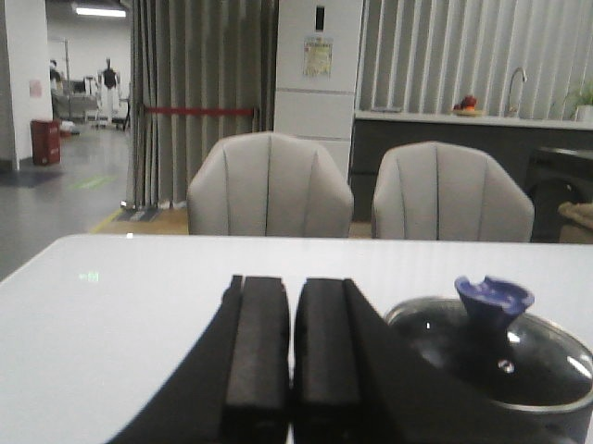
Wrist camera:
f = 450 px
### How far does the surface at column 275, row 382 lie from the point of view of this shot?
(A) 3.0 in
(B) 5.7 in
A

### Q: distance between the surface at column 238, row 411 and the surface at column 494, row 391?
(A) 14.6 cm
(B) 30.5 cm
B

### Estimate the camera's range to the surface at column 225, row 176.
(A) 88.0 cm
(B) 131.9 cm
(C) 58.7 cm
B

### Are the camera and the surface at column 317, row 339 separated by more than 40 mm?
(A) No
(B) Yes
B

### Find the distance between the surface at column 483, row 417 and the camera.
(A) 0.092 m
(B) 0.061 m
B

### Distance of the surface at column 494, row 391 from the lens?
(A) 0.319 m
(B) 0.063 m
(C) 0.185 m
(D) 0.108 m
A

